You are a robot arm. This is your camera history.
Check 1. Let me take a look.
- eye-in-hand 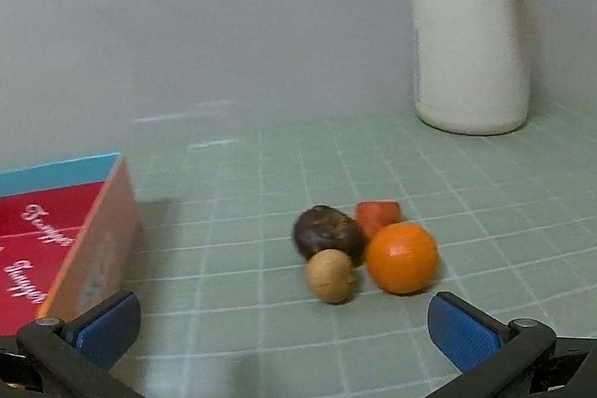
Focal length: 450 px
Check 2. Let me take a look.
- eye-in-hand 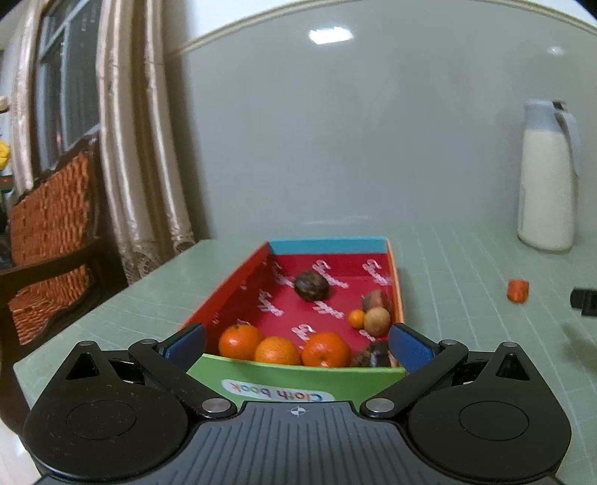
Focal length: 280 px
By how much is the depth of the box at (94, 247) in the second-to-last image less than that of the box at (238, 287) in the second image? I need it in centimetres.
7.8 centimeters.

